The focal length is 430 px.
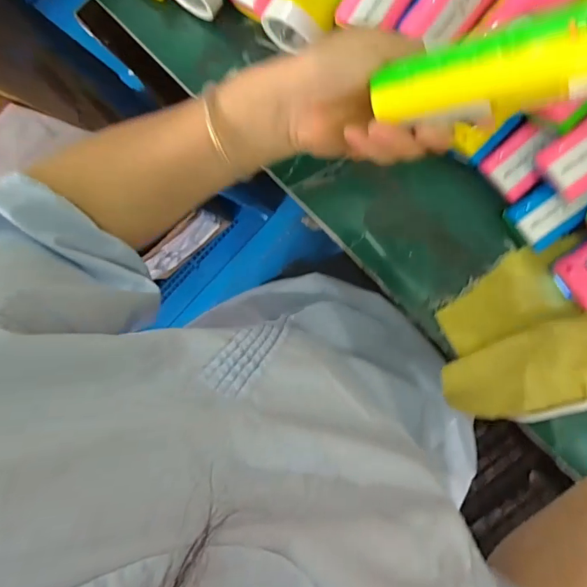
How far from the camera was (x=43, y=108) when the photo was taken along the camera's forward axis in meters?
0.37

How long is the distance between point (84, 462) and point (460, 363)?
26.9 centimetres

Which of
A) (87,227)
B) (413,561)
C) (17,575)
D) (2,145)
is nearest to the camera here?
(17,575)

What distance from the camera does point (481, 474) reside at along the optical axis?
74.7 centimetres

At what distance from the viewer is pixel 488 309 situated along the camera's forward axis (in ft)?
1.13

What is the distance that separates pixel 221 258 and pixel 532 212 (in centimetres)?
90.7

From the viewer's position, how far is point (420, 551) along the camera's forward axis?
21.1cm

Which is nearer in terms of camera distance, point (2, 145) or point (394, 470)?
point (394, 470)

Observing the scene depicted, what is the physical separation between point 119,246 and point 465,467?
40.6 centimetres

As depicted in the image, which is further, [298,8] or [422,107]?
[298,8]

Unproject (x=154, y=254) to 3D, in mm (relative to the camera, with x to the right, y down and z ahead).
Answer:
(-261, -83, 871)

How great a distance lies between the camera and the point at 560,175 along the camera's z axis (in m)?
0.27

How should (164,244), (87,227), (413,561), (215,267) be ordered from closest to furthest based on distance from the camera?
(413,561)
(87,227)
(164,244)
(215,267)

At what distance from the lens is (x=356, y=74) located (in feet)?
0.70

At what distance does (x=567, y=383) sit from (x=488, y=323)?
80 millimetres

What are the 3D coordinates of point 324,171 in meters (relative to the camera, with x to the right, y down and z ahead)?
(0.029, -0.107, 0.357)

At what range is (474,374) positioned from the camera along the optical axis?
1.113 ft

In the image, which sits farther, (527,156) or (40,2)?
(40,2)

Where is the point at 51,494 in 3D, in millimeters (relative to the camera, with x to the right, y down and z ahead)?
(-74, 61, 158)

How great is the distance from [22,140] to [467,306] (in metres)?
0.40

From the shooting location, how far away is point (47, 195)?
257 millimetres

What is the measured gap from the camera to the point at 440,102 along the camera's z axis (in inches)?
8.10
